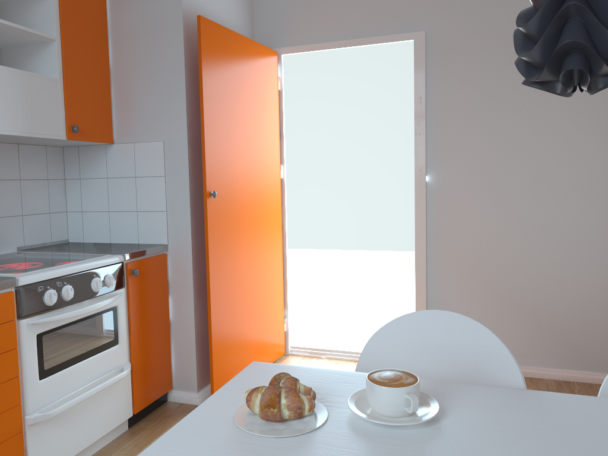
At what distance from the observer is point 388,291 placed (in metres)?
10.7

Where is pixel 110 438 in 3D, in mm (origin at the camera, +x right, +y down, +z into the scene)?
(-825, 1003, 2440)

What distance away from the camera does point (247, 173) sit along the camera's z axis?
308 centimetres

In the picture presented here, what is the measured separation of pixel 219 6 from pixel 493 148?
5.90 feet

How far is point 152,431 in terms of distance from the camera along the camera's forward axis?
8.32 ft

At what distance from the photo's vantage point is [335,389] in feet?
3.44

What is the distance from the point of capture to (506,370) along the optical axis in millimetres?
1115

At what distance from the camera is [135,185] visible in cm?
286

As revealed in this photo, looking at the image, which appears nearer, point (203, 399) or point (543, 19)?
point (543, 19)

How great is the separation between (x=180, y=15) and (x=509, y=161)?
2.00 m

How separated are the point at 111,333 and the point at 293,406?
5.67ft

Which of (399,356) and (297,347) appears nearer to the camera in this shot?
(399,356)

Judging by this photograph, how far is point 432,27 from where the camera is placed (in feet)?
10.3

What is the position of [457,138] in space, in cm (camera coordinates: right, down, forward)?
(101, -50, 314)

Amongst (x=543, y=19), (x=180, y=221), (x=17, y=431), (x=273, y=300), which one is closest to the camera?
(x=543, y=19)

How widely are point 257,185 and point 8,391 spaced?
1.76 meters

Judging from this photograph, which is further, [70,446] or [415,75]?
[415,75]

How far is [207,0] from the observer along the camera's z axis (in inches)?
115

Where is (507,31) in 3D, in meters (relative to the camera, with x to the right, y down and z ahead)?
(1.25, -1.09, 3.01)

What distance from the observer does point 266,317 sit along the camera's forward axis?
10.9 feet

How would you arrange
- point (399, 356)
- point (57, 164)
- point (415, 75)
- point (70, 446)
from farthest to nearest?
1. point (415, 75)
2. point (57, 164)
3. point (70, 446)
4. point (399, 356)

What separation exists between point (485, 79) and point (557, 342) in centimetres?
158

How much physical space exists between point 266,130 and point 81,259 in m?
1.45
